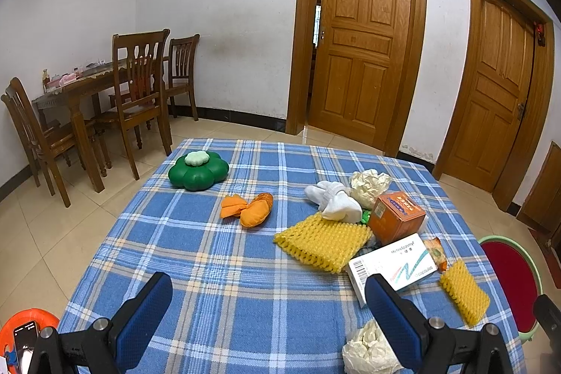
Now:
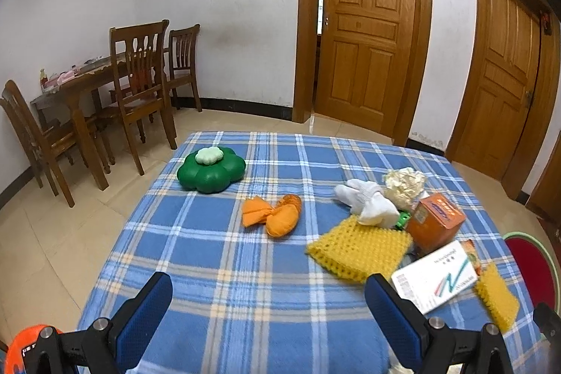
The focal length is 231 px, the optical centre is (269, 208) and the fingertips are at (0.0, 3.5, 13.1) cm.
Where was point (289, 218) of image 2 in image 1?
[260, 212]
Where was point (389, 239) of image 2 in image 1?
[349, 231]
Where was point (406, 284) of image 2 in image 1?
[362, 270]
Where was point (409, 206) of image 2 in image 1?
[373, 204]
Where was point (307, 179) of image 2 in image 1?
[283, 181]
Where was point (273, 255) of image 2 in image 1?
[244, 243]
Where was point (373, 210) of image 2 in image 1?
[336, 206]
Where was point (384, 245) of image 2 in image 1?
[343, 236]
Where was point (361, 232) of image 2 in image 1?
[324, 226]
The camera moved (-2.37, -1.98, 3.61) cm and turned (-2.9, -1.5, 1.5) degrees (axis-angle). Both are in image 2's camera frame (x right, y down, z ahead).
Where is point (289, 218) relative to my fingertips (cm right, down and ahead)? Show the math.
Same point in image 1: (260, 212)
Lens distortion: small
With the camera's turn undone = (260, 212) rotated by (2.9, 1.5, -1.5) degrees = (266, 200)
Shift in x = 266 - 289 = -23 px
Pixels from centre = 266 - 269 = -3 px
Depth = (focal length * move right - pixels from centre * move ahead) / shift = (231 * (-2.37) - (-3) * 3.61) / (-23) = (-547.47 - (-10.83)) / (-23) = -536.64 / (-23) = 23.3 cm
Right of the camera = (x - centre x) * depth / focal length = (289 - 269) * 23.3 / 231 = 2.0 cm
Down from the camera = (y - centre y) * depth / focal length = (218 - 208) * 23.3 / 231 = 1.0 cm
Offset = (right, down, depth) - fingertips = (2.0, 1.0, 23.3) - (0.0, 3.5, 13.1) = (2.0, -2.5, 10.2) cm
Between the fingers? no
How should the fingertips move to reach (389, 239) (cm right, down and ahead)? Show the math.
Same point in image 1: (349, 231)
Lens distortion: too large to triangulate
Estimated depth ~ 20.3 cm
Right of the camera ~ 11.7 cm
Down from the camera ~ 3.0 cm
Offset = (right, down, depth) - fingertips = (11.7, 3.0, 20.3) - (0.0, 3.5, 13.1) = (11.7, -0.5, 7.2) cm
Between the fingers? no
